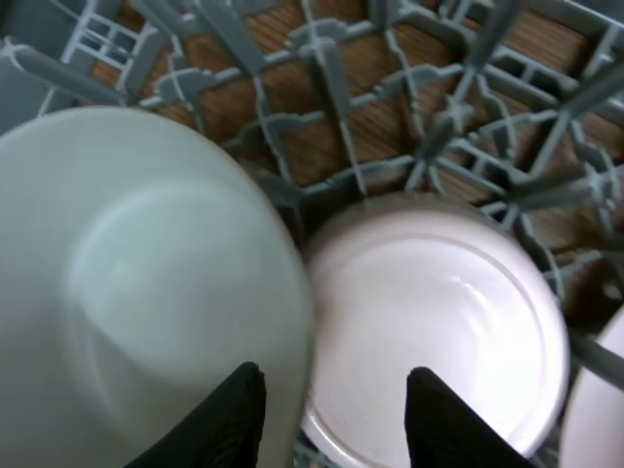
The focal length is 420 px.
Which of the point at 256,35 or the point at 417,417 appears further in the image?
the point at 256,35

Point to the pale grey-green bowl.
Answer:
(90, 286)

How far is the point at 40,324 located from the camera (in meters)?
0.142

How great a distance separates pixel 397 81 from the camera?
0.711ft

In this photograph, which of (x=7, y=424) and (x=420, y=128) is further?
(x=420, y=128)

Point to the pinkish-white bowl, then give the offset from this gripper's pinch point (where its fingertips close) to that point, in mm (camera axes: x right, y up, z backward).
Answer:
(440,326), offset (38, 3, -44)

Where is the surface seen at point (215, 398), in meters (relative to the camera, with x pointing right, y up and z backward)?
(-0.017, -0.029, -0.076)

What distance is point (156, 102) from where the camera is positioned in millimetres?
238

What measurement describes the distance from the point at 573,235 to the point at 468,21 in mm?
127

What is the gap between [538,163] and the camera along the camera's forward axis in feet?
0.691

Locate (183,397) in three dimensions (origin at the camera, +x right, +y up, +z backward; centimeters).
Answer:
(-4.2, -5.3, -14.0)

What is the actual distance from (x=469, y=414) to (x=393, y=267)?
0.250 ft

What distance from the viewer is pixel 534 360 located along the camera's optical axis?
5.28 inches

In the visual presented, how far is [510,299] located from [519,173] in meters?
0.099

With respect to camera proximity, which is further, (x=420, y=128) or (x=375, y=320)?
(x=420, y=128)

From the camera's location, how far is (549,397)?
13.5 centimetres

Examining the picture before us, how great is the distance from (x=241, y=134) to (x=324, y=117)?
0.153 ft

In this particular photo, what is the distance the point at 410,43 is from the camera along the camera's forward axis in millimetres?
228

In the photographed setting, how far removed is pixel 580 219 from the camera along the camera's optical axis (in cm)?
21.4
